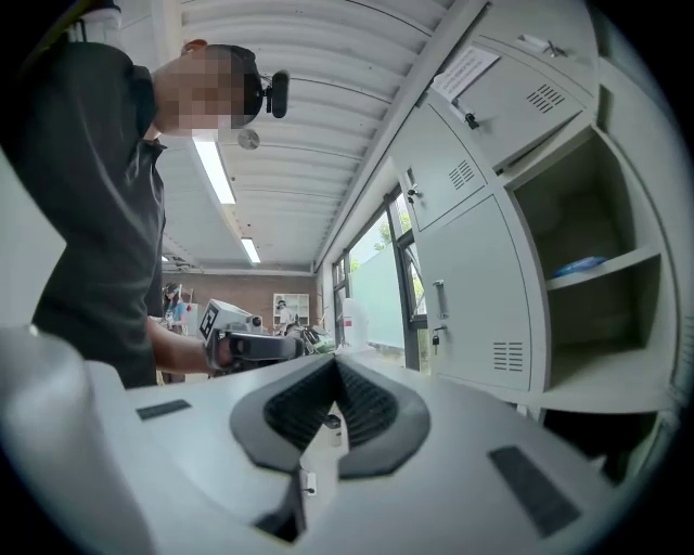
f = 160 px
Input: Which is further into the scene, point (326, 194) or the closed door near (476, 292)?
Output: Point (326, 194).
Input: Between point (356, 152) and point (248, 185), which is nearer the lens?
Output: Point (356, 152).
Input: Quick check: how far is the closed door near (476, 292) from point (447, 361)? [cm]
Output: 21 cm.
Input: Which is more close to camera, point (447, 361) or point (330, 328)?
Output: Point (447, 361).
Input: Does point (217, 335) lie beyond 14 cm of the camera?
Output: Yes.
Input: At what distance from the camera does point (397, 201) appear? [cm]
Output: 188 cm.
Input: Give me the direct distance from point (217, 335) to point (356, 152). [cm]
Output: 216 cm.
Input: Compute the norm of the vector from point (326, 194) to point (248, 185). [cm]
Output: 115 cm.
